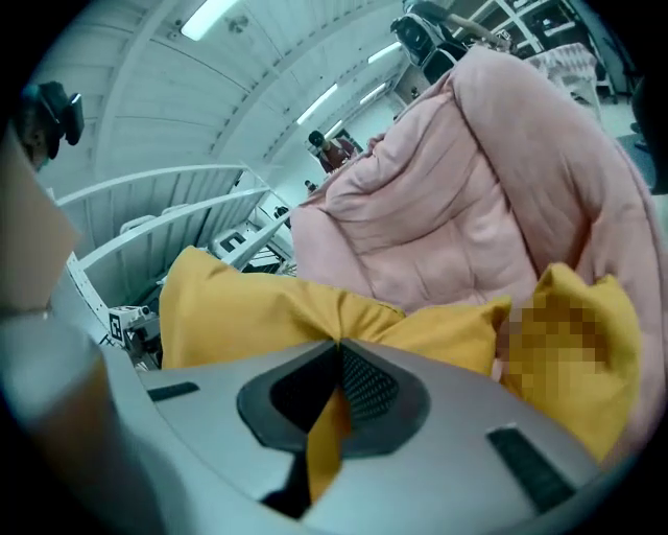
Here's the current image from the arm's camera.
depth offset the spot at pixel (233, 152) relative to the spot at pixel (373, 260) - 203cm.
farther item, the spot at pixel (399, 156) vs the spot at pixel (246, 131) - The spot at pixel (246, 131).
the spot at pixel (371, 251) depth from viewpoint - 38cm.
